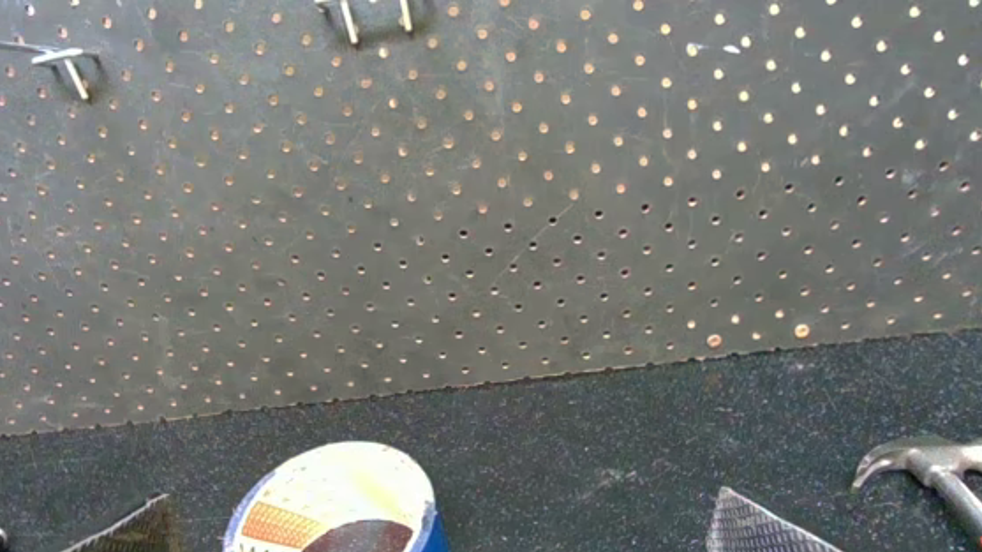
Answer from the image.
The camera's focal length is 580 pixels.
Tool tip moves 4 in along its heading. Still short of the blue tape roll at (339,547) afterwards? Return a boolean. True
How far must the jaws travel forward to reach the level of the hammer at (933,468)? Along the tool axis, the hammer at (933,468) sits beyond the tool tip by 4.8 in.
how much do i slide the jaws over and up or down so they're lined up on the blue tape roll at (339,547) Aiming the tool tip at the blue tape roll at (339,547) without moving forward requires 2.1 in left and 6.1 in down.
lateral offset of the hammer at (933,468) from the gripper fingers? The side-to-side move that centers the gripper on the hammer at (933,468) is 8.4 in right.
